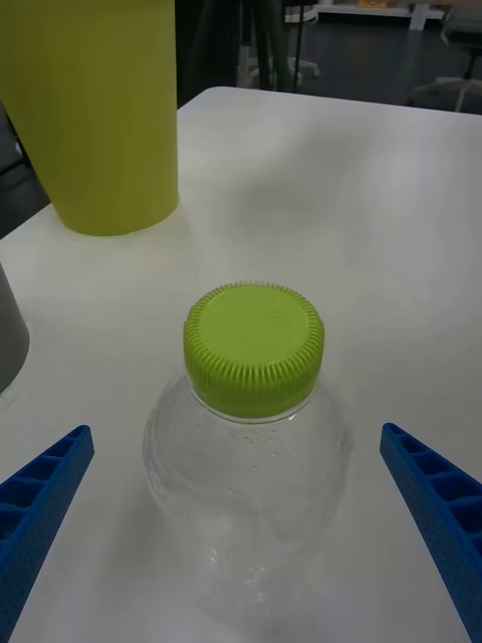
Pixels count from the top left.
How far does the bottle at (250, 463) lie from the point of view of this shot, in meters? Roughly 0.097 meters.
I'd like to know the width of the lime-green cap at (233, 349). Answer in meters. Roughly 0.029 meters.
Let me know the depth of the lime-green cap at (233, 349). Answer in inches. Roughly 3.2 inches.
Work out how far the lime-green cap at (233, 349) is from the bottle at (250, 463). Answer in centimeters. Roughly 3.4 centimeters.
